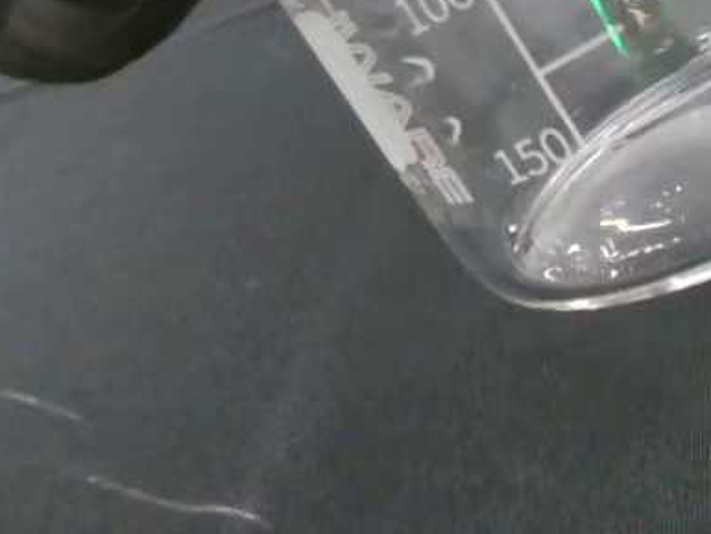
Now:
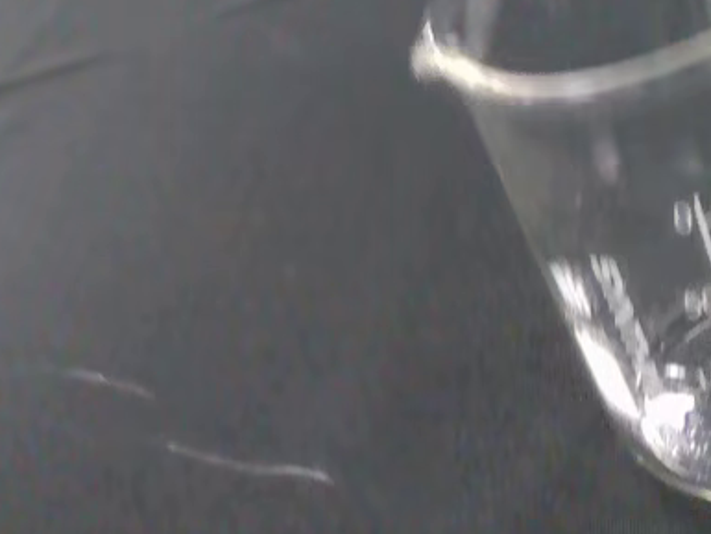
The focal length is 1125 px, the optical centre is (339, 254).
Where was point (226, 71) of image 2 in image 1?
[215, 78]
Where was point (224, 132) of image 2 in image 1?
[203, 139]
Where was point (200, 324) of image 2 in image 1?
[146, 340]
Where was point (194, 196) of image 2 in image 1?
[162, 205]
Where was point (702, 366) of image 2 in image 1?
moved
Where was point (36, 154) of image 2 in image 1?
[12, 164]
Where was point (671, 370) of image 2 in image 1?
moved
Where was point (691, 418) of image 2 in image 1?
moved
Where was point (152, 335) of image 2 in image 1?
[93, 352]
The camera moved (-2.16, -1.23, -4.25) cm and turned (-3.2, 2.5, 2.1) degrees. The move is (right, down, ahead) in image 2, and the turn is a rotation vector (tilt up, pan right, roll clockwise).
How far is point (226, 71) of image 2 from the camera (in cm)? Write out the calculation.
Match in image 1: (215, 78)
Lens distortion: small
With the camera's turn undone = (215, 78) rotated by (3.2, -2.5, -2.1) degrees = (156, 17)
Disparity in x = 156 - 226 = -70 px
Pixels from centre = 156 - 339 = -183 px
Depth = (focal length × move right - pixels from centre × move ahead) / disparity = (1125 × (-2.16) - (-183) × (-4.25)) / (-70) = (-2430 - 777.75) / (-70) = -3207.75 / (-70) = 45.8 cm
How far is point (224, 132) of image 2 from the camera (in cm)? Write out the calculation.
Match in image 1: (203, 139)
Lens distortion: small
With the camera's turn undone = (203, 139) rotated by (3.2, -2.5, -2.1) degrees = (146, 80)
Disparity in x = 146 - 224 = -78 px
Pixels from centre = 146 - 339 = -193 px
Depth = (focal length × move right - pixels from centre × move ahead) / disparity = (1125 × (-2.16) - (-193) × (-4.25)) / (-78) = (-2430 - 820.25) / (-78) = -3250.25 / (-78) = 41.7 cm
